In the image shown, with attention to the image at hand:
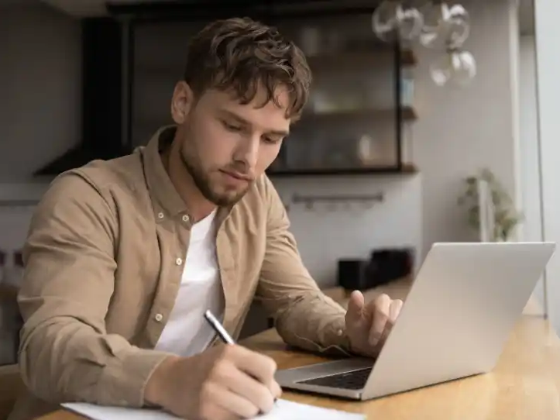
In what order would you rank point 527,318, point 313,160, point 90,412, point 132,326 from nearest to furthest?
point 90,412 → point 132,326 → point 527,318 → point 313,160

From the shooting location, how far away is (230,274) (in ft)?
4.46

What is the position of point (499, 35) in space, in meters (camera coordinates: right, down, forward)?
(1.17, -0.93, 3.77)

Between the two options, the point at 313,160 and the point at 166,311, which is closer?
the point at 166,311

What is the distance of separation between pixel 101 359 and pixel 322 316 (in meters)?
0.54

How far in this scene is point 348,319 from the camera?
3.86 ft

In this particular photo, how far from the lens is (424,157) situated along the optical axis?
3838 mm

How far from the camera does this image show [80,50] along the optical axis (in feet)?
14.0

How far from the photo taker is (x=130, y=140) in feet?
13.1

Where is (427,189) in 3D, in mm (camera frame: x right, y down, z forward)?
(801, -111, 3838)

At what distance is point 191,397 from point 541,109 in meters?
1.80

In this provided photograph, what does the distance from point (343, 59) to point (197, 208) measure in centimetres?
252

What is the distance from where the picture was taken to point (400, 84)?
11.8 feet

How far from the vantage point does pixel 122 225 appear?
1.15 m

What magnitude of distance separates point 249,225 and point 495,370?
22.2 inches

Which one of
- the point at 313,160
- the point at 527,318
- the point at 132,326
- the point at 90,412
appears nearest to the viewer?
the point at 90,412

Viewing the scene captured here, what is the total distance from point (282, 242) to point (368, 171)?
2.14 m

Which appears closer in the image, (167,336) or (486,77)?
(167,336)

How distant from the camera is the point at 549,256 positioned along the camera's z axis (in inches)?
39.3

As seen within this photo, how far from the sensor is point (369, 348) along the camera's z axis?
3.77 feet

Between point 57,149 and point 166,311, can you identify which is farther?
point 57,149

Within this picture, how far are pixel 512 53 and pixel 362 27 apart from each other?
0.81 metres

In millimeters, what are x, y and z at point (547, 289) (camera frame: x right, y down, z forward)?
(795, 236, 2087)
